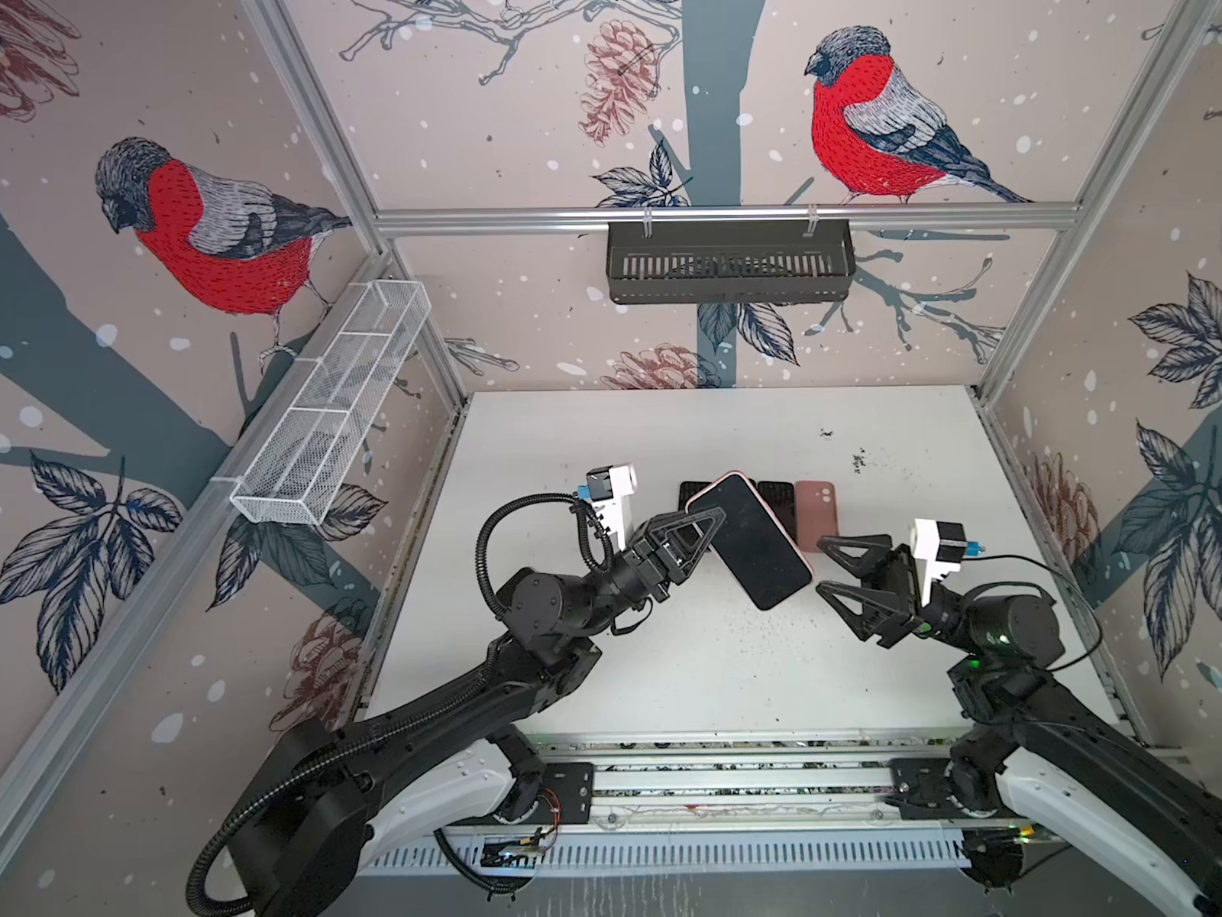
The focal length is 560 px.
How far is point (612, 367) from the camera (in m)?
1.25
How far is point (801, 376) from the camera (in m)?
1.27
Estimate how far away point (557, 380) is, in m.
1.27
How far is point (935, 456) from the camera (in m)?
1.13
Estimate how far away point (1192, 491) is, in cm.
74.6
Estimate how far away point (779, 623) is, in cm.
90.6
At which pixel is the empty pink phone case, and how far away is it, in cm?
(816, 502), 106.1 cm
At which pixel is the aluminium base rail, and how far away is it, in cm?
(667, 786), 76.0 cm
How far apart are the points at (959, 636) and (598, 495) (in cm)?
41.3
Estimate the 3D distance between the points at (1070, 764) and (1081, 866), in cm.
30.4
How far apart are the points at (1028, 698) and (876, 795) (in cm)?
30.7
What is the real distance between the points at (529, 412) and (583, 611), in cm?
77.4
